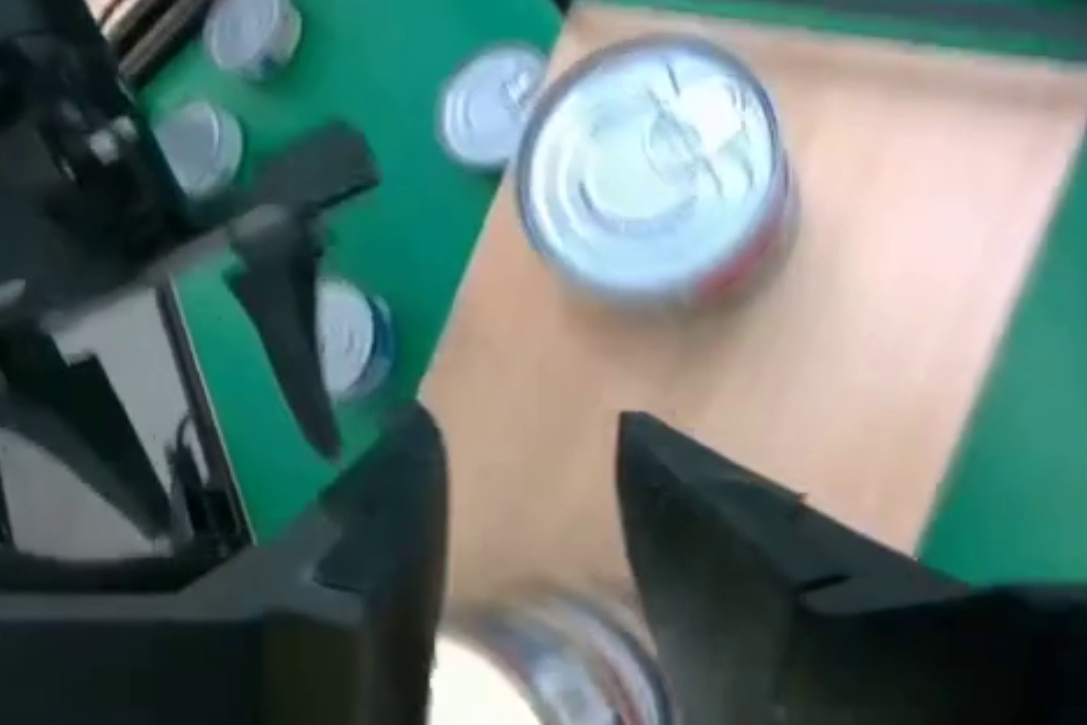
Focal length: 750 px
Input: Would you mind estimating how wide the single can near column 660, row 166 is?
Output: My estimate is 8.3 cm.
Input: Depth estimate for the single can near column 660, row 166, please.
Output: Roughly 23.9 cm.
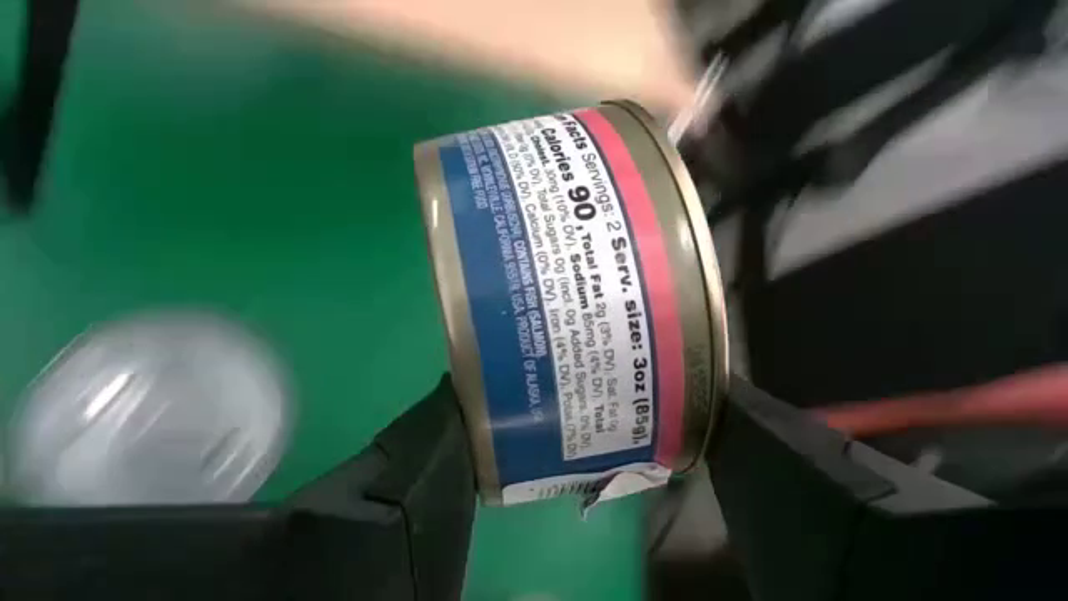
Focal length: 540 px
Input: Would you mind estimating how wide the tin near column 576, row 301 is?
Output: My estimate is 4.3 cm.
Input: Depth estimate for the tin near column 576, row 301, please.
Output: Roughly 8.2 cm.
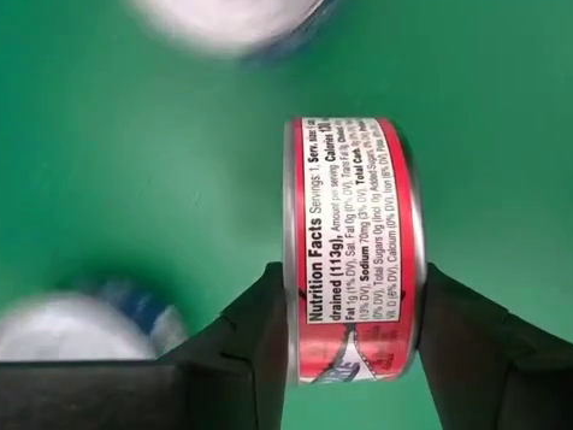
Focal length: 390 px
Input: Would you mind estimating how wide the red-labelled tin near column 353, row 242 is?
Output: My estimate is 3.2 cm.
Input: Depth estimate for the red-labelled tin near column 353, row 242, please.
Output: Roughly 8.8 cm.
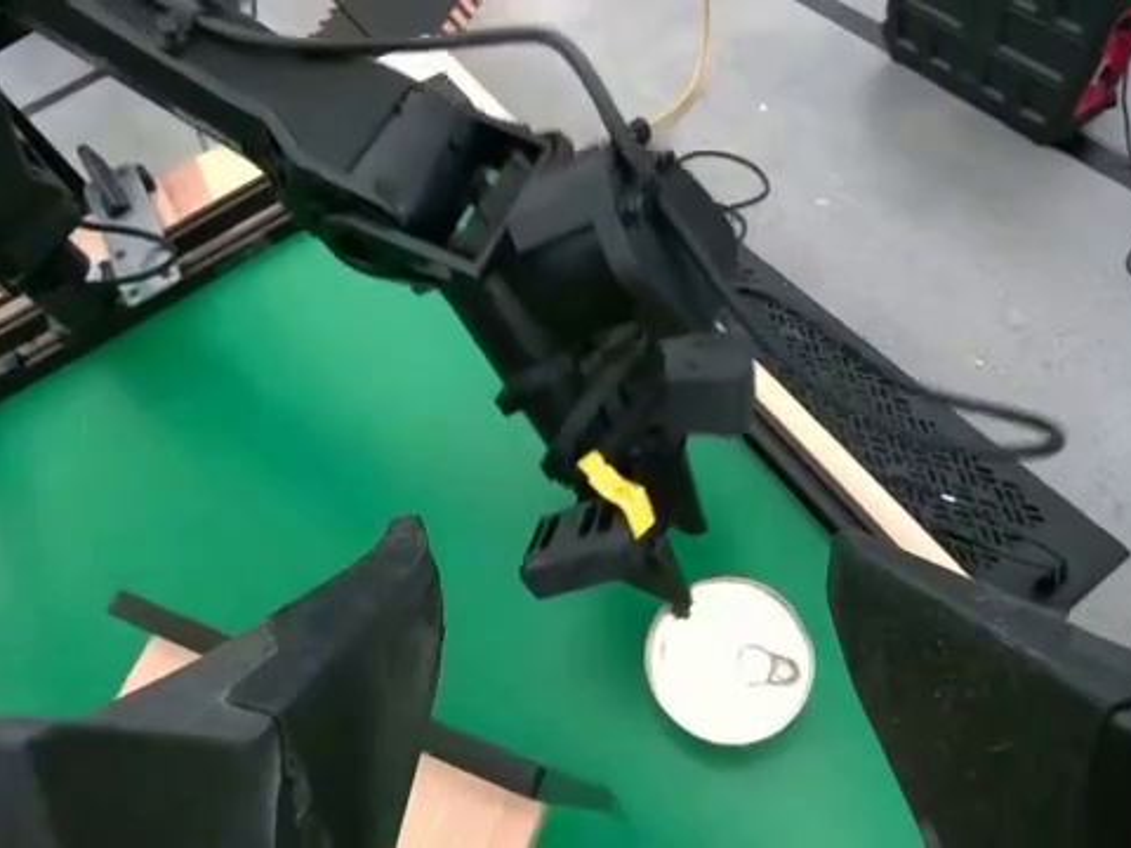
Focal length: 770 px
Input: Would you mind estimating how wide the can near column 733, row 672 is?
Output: My estimate is 8.6 cm.
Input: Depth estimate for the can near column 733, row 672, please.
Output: Roughly 39.1 cm.
